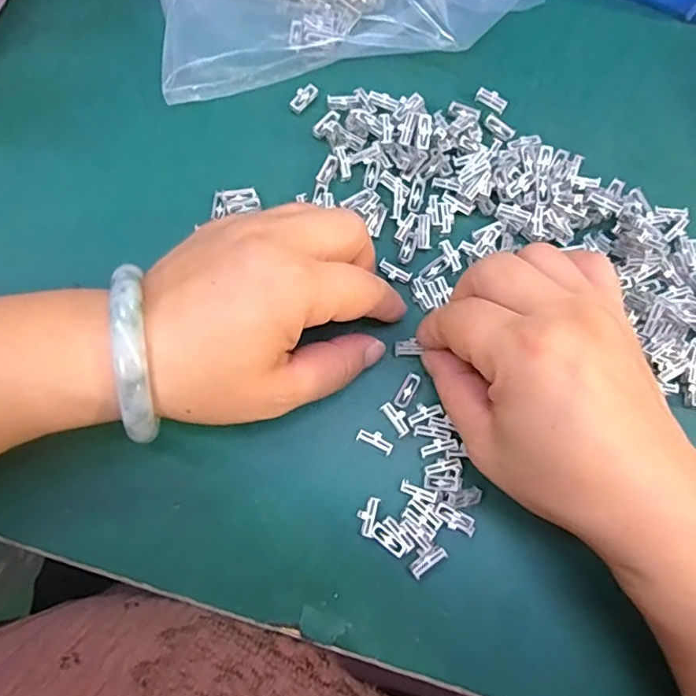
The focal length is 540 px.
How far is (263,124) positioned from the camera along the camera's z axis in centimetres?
27.9

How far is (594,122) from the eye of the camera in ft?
0.927

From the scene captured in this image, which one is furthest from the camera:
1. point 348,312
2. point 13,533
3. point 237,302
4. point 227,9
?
point 227,9

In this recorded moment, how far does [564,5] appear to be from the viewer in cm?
29.6

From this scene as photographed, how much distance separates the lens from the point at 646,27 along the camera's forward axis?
0.295 m

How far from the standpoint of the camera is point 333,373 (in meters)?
0.218

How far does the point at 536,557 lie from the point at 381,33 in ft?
0.883

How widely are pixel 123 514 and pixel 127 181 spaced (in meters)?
0.158

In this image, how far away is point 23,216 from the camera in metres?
0.263

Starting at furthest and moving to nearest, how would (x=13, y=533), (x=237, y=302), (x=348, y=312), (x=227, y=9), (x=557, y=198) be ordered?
1. (x=227, y=9)
2. (x=557, y=198)
3. (x=13, y=533)
4. (x=348, y=312)
5. (x=237, y=302)

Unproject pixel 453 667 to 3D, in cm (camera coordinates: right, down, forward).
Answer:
(4.4, 13.1, 22.4)

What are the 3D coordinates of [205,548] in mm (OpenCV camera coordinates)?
(-60, 85, 233)

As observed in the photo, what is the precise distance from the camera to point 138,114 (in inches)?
10.77

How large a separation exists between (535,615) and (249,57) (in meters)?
0.297

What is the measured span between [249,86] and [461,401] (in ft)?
0.650

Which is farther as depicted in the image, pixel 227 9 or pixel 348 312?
pixel 227 9

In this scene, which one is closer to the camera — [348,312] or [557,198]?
[348,312]

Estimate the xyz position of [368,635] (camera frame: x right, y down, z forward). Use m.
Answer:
(0.009, 0.118, 0.225)

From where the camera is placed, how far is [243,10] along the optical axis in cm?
28.6

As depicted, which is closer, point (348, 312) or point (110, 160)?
point (348, 312)

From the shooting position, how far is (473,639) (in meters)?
0.227

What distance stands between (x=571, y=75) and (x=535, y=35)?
31 mm

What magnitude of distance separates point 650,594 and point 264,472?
0.495 ft
